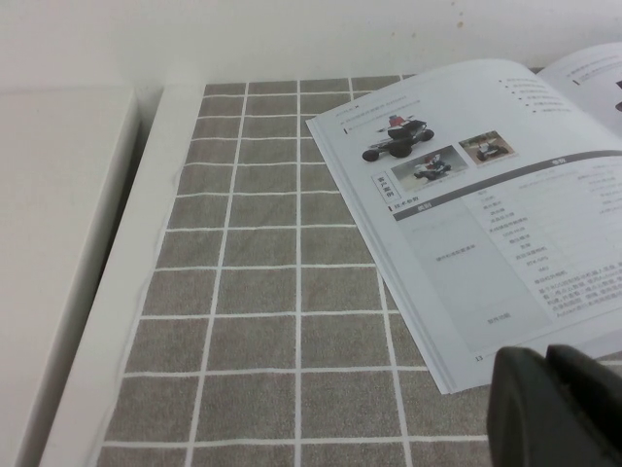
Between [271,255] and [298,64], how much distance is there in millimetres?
260

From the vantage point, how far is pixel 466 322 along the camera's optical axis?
1.020 ft

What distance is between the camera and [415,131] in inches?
17.49

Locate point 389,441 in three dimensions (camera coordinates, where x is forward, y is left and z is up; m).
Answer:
(0.264, -0.035, -0.093)

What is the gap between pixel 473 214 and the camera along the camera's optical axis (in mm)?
366

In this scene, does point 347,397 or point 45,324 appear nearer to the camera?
point 347,397

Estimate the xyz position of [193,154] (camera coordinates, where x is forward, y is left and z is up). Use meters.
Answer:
(0.464, 0.094, 0.065)

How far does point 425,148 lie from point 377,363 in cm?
18.9

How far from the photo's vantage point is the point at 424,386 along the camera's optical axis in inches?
11.24

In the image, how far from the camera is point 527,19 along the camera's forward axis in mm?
539

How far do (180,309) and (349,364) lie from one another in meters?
0.103

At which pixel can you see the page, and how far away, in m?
[486,215], 0.363 m

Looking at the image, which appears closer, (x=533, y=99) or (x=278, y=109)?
(x=533, y=99)

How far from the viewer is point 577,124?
424 millimetres

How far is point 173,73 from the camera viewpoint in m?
0.556

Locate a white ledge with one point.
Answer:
(58, 244)

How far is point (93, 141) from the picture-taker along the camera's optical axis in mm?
485

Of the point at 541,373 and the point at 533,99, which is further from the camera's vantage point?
the point at 533,99

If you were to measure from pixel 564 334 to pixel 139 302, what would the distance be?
231 millimetres
